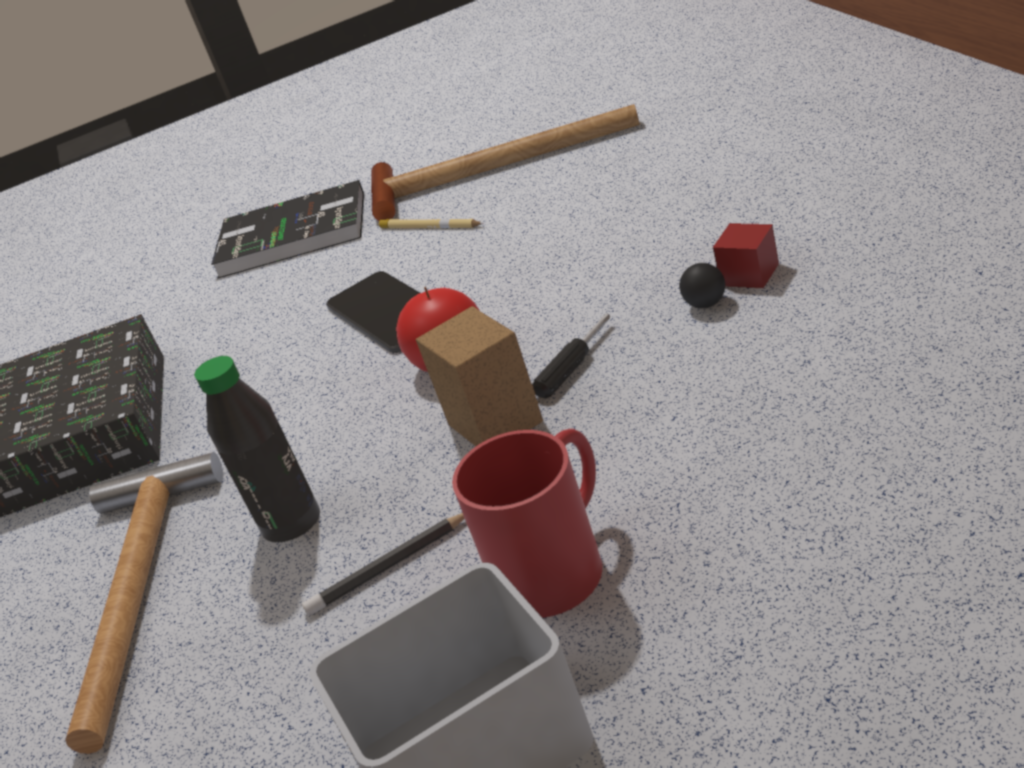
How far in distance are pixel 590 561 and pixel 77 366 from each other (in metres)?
0.605

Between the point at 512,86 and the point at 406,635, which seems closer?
the point at 406,635

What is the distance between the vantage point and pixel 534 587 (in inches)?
31.02

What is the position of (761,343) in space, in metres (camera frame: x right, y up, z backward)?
(0.204, 0.033, -0.986)

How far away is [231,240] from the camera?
1.392m

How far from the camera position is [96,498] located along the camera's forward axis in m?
1.028

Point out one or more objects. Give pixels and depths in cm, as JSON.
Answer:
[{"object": "book", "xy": [289, 229], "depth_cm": 137.3}, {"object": "pen", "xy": [429, 223], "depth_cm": 131.4}]

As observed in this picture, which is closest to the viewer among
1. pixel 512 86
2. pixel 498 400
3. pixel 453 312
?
pixel 498 400

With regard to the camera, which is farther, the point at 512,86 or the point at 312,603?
the point at 512,86

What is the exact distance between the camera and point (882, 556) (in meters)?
0.768

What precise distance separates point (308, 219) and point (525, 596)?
0.714 metres

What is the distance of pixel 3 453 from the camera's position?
106.3 centimetres

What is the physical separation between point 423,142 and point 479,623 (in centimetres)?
89.8

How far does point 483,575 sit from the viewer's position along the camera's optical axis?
0.738 meters

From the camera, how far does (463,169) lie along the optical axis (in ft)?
4.546

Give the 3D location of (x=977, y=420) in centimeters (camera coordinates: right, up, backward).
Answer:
(32.6, -2.6, -84.4)

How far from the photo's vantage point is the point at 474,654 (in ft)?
2.505

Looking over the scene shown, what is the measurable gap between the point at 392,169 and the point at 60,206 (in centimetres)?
54.9
